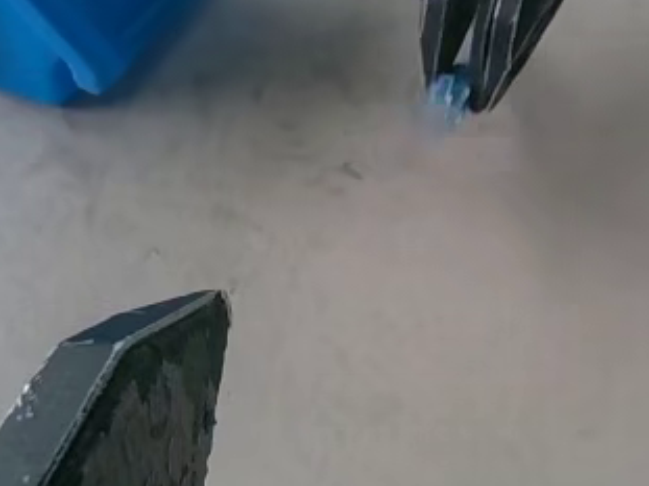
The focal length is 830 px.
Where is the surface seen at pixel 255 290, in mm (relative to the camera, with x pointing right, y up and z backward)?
(-16, -12, -204)

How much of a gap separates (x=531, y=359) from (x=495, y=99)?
0.07 m

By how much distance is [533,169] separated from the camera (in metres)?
0.22

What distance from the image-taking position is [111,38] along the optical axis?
0.697 feet

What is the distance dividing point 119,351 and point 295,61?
0.639 ft

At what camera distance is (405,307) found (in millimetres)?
198

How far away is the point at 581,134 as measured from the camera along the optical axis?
23.1 cm

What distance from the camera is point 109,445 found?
0.229ft

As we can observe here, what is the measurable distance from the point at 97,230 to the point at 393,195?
3.00 inches

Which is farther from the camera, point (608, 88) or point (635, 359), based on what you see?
point (608, 88)

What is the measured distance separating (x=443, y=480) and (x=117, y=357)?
0.11m

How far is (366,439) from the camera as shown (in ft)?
0.58

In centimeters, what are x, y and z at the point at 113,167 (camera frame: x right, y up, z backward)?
(-5.6, 2.0, -23.3)

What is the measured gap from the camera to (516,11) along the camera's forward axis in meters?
0.20

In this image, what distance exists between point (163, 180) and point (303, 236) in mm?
43

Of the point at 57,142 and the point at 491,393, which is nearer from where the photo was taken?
the point at 491,393

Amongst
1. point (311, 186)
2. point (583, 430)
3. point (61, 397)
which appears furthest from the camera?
point (311, 186)

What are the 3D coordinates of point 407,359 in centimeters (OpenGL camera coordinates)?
(1.9, -2.7, -18.9)

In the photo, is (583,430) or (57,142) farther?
(57,142)

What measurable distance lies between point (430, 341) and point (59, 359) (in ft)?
0.41

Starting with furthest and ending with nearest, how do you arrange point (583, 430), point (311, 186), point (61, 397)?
point (311, 186)
point (583, 430)
point (61, 397)

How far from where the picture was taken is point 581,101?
0.24 meters

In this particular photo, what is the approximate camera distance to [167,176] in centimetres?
23.0
